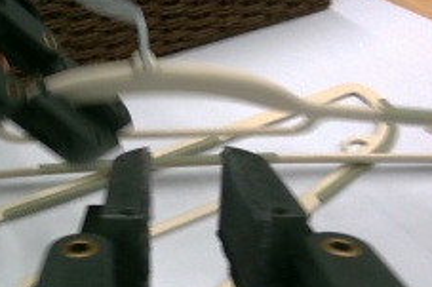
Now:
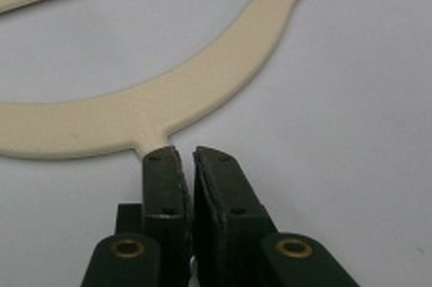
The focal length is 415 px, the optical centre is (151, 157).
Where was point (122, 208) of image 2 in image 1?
on the gripper
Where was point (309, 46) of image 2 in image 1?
hidden
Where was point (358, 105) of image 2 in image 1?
out of view
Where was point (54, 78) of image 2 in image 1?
out of view
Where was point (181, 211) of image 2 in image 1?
on the gripper
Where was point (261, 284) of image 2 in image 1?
on the gripper
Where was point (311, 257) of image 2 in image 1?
on the gripper
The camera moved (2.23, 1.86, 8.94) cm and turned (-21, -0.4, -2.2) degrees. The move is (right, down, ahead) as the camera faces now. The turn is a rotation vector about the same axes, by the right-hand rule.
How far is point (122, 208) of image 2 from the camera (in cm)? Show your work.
Match in image 1: it moves with the camera, so can't triangulate
Depth ≈ 8.5 cm
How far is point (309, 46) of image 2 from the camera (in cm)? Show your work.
Match in image 1: hidden, so can't triangulate
Depth ≈ 13.1 cm
